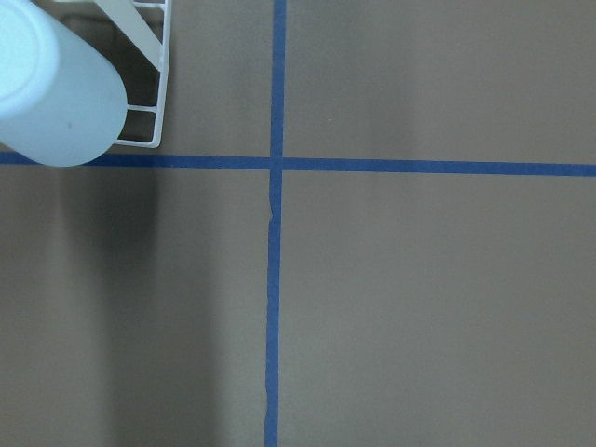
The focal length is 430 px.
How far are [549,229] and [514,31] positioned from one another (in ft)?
0.532

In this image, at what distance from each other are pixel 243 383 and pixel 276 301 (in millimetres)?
70

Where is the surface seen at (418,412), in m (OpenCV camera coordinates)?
(0.097, 0.154, 0.348)

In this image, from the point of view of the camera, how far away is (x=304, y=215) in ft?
1.118

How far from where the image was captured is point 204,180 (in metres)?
0.337

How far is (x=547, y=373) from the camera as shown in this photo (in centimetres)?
35.1

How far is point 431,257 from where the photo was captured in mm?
345

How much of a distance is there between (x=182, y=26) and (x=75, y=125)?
0.157m

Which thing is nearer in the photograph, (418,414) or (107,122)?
(107,122)

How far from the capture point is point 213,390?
1.118ft

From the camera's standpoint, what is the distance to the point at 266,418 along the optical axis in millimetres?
343

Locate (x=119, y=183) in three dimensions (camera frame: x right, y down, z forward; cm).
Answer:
(-13.9, -3.0, 33.4)

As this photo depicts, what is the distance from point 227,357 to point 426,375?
0.525 ft

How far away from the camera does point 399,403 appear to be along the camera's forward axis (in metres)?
0.347

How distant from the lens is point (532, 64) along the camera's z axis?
1.131 feet

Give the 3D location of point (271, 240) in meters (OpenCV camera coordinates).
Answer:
(-0.022, 0.015, 0.340)

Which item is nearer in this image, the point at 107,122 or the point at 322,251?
the point at 107,122

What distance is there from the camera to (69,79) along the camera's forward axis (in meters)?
0.194

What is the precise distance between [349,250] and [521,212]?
0.142m

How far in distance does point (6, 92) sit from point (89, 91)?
4.1 cm
